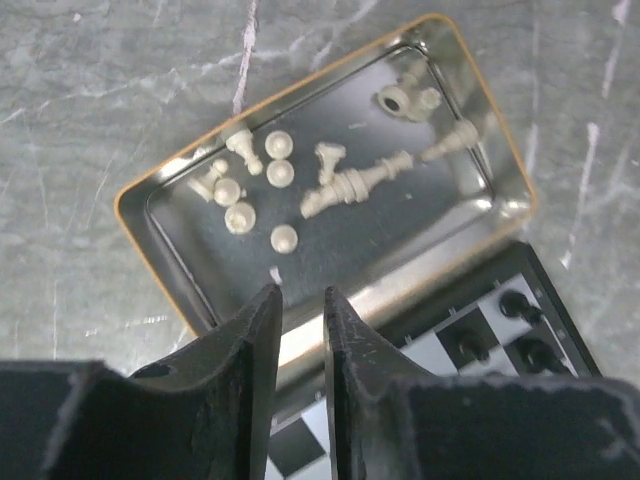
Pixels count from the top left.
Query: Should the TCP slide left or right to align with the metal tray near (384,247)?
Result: right
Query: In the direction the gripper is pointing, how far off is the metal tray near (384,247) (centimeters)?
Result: 8.7 centimeters
